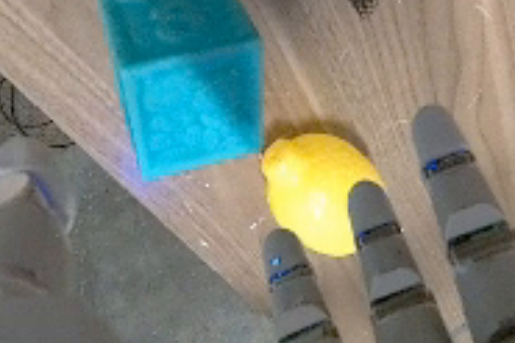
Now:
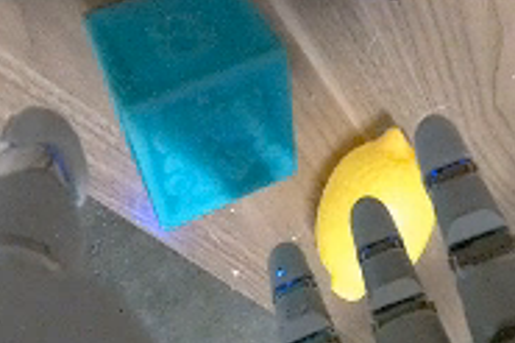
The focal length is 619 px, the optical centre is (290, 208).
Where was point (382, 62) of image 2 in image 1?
[352, 72]
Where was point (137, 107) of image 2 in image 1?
[133, 70]
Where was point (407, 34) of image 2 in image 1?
[375, 51]
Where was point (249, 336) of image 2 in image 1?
[217, 332]
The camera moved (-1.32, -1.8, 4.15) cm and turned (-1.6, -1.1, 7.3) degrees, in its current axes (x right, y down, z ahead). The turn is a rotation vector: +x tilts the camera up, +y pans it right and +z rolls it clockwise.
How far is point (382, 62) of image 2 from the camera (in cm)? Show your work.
Same point in image 1: (352, 72)
Lens distortion: small, but non-square pixels can throw off triangulation
Depth by eye ≈ 30.0 cm
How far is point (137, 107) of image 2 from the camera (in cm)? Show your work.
Same point in image 1: (133, 70)
Lens distortion: small, but non-square pixels can throw off triangulation
Depth by eye ≈ 19.0 cm
